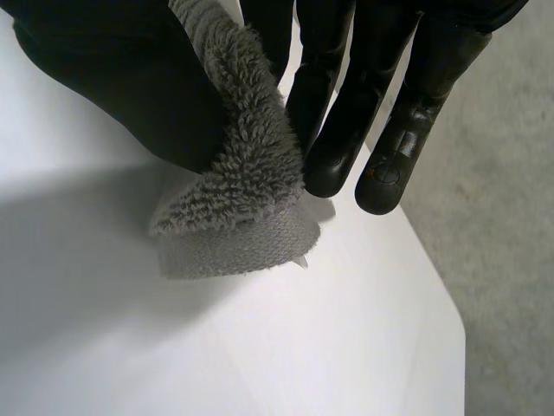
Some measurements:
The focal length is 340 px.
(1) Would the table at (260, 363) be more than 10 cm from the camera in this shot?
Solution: yep
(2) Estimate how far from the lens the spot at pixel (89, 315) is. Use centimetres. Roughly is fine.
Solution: 15 cm
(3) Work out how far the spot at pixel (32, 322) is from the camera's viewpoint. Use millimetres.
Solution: 136 mm
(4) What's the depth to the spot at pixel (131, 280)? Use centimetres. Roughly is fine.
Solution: 17 cm
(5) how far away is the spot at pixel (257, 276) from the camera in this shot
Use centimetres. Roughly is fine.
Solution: 25 cm
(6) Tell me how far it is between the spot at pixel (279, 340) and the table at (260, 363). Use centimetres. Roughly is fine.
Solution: 3 cm
